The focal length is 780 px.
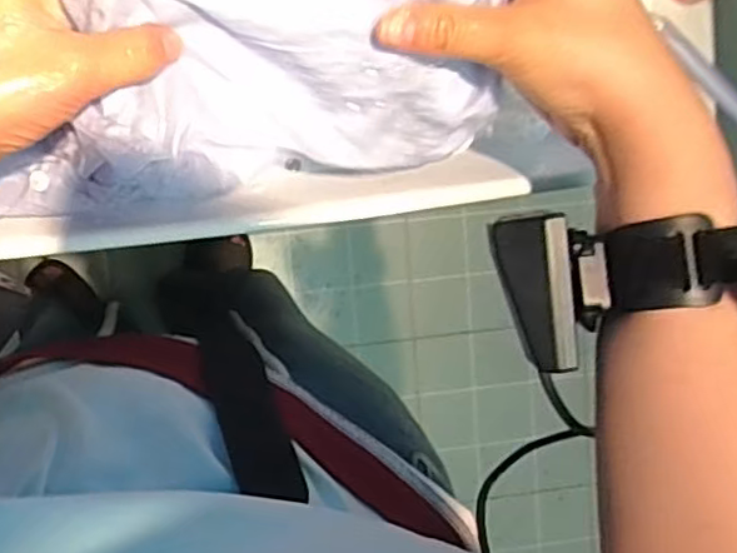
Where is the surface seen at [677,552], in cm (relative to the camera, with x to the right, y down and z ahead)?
(11.2, 10.3, 31.4)

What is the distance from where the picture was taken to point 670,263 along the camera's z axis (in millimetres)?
324

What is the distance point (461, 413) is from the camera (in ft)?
4.50

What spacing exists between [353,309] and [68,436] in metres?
1.03

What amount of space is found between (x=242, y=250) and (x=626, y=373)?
0.94 m

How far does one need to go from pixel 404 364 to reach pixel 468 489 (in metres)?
0.27

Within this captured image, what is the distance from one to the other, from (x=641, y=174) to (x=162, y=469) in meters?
0.23

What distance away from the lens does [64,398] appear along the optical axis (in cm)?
33.4

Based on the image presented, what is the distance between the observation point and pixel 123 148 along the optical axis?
0.28m

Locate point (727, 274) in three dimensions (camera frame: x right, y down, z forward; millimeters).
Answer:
(131, 0, 322)

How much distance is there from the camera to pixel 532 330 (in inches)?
14.08

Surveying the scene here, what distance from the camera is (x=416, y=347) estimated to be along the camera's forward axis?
4.516 ft

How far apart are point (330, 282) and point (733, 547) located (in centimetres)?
103.5

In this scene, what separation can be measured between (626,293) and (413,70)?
13.1 cm

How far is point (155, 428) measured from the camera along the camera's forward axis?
0.32 metres

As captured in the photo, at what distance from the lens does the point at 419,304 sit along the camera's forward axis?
1.36 metres

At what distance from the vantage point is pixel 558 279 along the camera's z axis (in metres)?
0.35

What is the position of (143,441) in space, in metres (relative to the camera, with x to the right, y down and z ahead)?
(-0.096, 0.070, 0.317)
